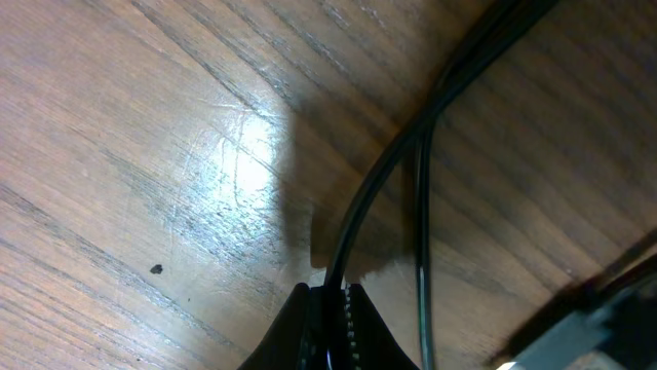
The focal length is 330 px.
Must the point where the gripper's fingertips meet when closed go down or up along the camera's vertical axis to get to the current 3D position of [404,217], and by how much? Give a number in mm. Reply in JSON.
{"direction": "up", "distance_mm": 24}

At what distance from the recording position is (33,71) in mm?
88

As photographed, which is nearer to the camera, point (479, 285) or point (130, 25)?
point (130, 25)

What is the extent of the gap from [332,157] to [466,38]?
44 mm

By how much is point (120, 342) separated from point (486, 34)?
15.4 centimetres

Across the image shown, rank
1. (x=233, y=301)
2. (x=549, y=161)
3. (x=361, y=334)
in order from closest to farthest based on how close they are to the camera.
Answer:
(x=361, y=334)
(x=549, y=161)
(x=233, y=301)

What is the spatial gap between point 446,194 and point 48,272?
0.435ft

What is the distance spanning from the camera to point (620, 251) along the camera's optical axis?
0.314 feet

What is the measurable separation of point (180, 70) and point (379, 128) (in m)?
0.054

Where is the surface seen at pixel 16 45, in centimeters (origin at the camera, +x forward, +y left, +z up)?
(8.6, 8.1, 3.6)

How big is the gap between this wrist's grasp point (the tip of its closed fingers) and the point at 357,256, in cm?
1.7

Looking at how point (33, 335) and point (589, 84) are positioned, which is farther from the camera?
point (33, 335)

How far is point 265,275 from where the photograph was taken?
107 mm

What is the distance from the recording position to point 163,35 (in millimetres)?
83

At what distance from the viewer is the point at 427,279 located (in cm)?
10.3

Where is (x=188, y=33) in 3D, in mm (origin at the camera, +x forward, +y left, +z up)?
(82, 35, 38)

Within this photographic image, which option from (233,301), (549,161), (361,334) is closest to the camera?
(361,334)

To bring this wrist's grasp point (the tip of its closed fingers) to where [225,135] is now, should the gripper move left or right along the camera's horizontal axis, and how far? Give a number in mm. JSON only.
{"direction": "left", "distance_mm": 28}

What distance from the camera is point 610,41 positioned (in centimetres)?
7.7

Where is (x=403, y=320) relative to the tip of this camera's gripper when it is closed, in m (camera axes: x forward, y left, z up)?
(0.014, -0.025, -0.011)

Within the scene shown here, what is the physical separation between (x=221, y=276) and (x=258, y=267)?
0.044ft

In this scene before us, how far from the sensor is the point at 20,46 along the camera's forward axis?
86 mm

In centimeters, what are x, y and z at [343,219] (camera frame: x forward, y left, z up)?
(9.8, -0.4, -1.0)

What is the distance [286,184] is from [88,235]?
0.068m

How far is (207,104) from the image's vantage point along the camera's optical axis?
8.8 cm

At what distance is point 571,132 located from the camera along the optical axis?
0.278 ft
